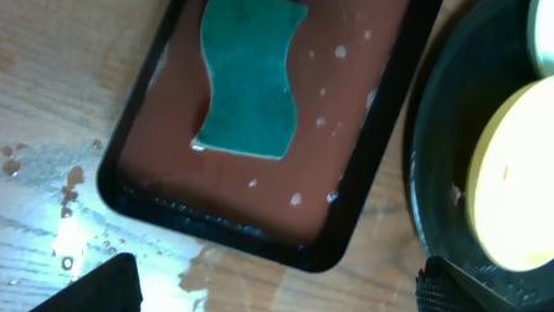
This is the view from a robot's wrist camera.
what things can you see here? there's a reddish-brown tray with a black rim, a wavy green piece, a dark round dish, a pale yellow rounded item, some water drops and two dark gripper tips.
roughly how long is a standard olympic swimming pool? an olympic pool is 50 metres long.
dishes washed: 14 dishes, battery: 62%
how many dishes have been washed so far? 14 dishes
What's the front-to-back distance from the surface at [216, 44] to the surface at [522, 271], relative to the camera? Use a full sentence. Taking the surface at [216, 44] as the reference, the surface at [522, 271] is farther away by 0.141 metres.
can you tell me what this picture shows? it's a view down onto a wet wooden surface with a black-rimmed reddish-brown tray holding a flat green piece, next to a dark round dish with a pale yellow item in it.
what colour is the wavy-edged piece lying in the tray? it's a dark bluish green.
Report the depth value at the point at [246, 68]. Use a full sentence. The distance between the lens and the point at [246, 68] is 0.286 metres.
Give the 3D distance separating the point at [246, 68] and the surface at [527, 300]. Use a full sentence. The straight-line distance between the point at [246, 68] and the surface at [527, 300] is 0.385 metres.
